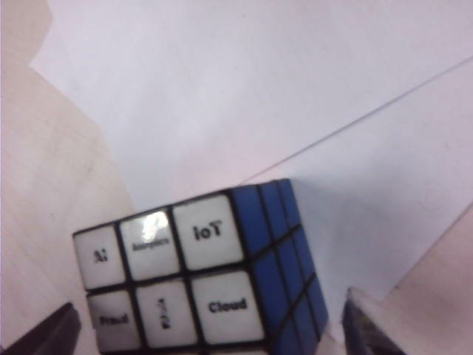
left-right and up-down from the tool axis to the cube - left by 1 millimeter, up by 13 millimeters
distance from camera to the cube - 86 millimeters
